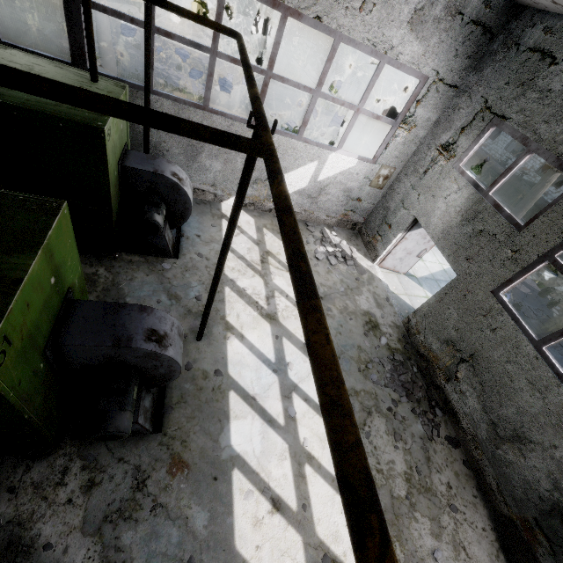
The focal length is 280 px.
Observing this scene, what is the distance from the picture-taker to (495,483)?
586 centimetres

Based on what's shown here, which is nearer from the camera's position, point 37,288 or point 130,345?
point 37,288

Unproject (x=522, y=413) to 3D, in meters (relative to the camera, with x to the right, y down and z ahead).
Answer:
(4.76, 2.59, 5.55)

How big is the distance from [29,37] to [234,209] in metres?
16.5

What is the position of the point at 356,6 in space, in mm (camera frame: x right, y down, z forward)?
(1614, -5898, 6039)

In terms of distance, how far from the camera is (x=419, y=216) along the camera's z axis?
27.7 ft

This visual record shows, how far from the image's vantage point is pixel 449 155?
7.71 meters

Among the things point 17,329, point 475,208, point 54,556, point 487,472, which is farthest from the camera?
point 475,208

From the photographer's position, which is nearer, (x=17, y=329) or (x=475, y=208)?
(x=17, y=329)

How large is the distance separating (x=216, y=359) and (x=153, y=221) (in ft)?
10.4

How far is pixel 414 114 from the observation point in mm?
8023

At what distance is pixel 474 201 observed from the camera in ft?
22.6

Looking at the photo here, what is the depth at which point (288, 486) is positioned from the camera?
485 cm

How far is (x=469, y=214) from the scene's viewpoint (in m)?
6.99

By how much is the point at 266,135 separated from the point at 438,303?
6.88 metres

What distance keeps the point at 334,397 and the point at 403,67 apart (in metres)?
8.84

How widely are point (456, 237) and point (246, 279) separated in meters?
5.55

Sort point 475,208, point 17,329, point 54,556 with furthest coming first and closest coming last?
1. point 475,208
2. point 54,556
3. point 17,329

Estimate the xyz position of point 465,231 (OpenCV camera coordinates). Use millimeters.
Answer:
(4603, -1241, 7031)

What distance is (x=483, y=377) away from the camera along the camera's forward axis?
248 inches

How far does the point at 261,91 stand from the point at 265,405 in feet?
24.1

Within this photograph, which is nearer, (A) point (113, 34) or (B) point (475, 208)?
(B) point (475, 208)

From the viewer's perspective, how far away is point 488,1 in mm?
6316
